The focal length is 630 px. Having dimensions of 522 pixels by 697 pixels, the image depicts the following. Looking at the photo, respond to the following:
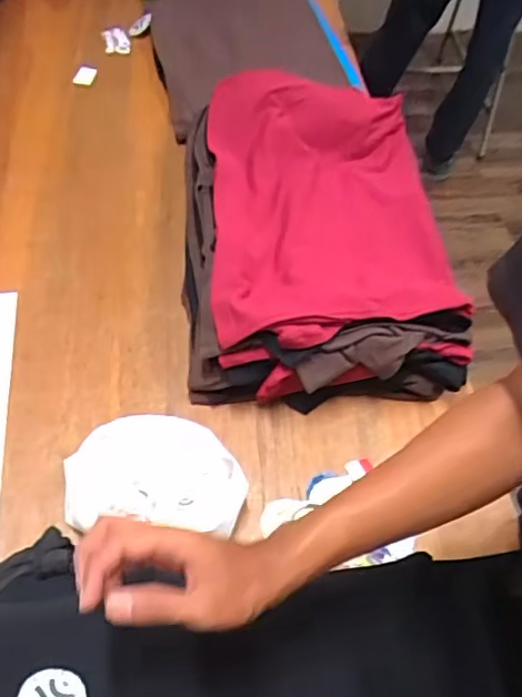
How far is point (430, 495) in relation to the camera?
1.521 ft

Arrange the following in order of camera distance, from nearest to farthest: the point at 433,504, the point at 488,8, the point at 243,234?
the point at 433,504 < the point at 243,234 < the point at 488,8

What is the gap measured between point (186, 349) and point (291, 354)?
190mm

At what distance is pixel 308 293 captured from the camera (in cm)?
77.6

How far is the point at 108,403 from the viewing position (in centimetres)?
81.2

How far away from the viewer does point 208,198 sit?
90.6 cm

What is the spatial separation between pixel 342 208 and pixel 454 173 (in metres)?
1.710

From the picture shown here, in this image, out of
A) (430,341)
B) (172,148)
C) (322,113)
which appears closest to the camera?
(430,341)

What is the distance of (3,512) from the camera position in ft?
2.391

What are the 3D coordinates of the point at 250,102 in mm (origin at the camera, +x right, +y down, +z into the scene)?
(-15, -369, 994)

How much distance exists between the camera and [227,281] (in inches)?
31.34

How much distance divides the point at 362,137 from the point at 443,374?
43.6cm

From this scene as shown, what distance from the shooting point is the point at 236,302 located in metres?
0.771

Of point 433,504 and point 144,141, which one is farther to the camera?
point 144,141

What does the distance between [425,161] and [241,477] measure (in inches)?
82.53

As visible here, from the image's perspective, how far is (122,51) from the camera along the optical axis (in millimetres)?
1278

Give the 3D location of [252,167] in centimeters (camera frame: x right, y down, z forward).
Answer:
(-1.2, -26.8, 97.0)

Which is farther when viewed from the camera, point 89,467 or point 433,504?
point 89,467

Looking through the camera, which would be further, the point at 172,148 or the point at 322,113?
the point at 172,148

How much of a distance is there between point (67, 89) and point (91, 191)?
10.46 inches

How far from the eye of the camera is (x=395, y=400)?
839 mm

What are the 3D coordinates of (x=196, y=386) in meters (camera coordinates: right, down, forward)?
(-0.082, 0.050, 0.798)

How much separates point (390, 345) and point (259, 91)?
477mm
